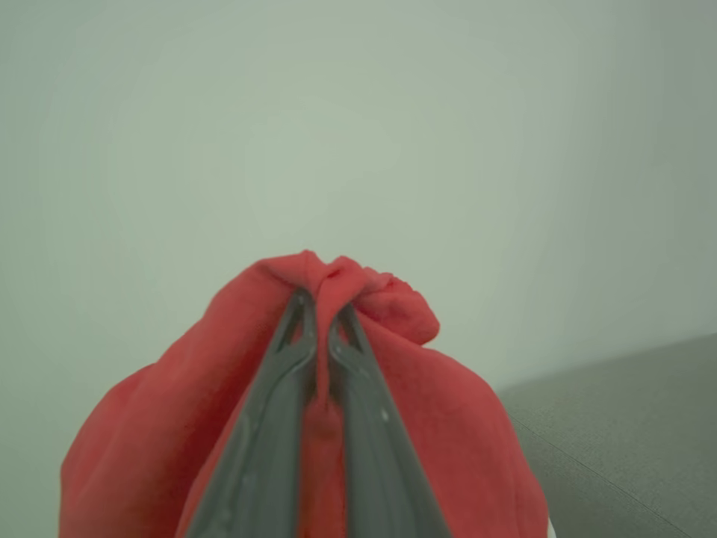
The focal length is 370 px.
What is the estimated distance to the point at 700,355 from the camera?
882 millimetres

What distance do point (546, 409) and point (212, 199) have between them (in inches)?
24.81

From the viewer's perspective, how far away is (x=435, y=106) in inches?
22.23

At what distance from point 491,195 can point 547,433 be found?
15.66 inches

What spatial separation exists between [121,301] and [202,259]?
11.2 centimetres

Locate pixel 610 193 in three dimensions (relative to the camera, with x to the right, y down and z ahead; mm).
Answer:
(510, -152, 785)

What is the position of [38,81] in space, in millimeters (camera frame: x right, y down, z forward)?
(-334, -199, 336)

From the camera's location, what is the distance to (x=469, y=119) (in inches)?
23.45

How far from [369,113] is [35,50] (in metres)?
0.394

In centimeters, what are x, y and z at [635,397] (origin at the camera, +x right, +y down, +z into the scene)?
(48.6, 22.6, 66.1)

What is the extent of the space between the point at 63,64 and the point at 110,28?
0.213 ft

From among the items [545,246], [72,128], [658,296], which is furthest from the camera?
[658,296]

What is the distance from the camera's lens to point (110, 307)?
407mm

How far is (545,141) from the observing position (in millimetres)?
676

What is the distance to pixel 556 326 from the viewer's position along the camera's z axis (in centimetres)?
80.4

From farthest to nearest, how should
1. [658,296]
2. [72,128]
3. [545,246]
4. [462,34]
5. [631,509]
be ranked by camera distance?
[658,296], [545,246], [462,34], [631,509], [72,128]

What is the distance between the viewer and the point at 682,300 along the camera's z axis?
1041 millimetres

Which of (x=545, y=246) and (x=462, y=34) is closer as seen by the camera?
(x=462, y=34)

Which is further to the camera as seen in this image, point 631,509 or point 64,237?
point 631,509

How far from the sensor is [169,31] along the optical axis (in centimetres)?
38.7

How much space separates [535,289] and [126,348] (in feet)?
2.376

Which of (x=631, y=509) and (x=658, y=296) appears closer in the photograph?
(x=631, y=509)

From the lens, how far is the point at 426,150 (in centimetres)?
57.2
